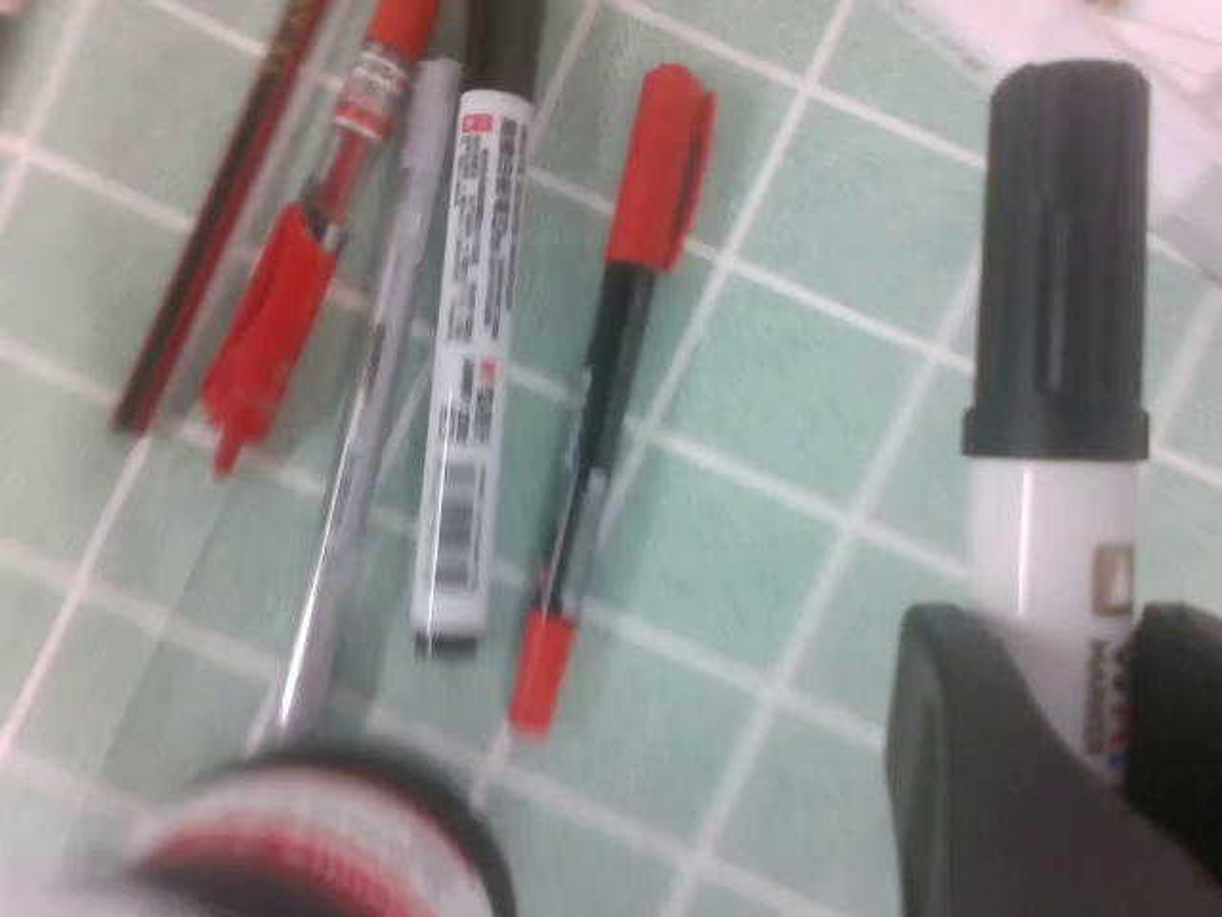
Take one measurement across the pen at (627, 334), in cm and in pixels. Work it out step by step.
Actual size ≈ 14.4 cm
Endpoints: (541, 735), (685, 71)
Size in pixels = √((685 − 541)² + (735 − 71)²) = 679 px
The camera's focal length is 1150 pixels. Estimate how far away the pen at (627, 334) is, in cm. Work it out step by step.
Distance = focal length × actual size / size in pixels = 1150 × 14.4 / 679 = 24.4 cm
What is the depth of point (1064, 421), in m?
0.10
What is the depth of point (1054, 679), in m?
0.10
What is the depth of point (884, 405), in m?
0.25
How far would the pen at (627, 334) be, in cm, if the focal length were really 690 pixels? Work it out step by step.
Distance = focal length × actual size / size in pixels = 690 × 14.4 / 679 = 14.6 cm
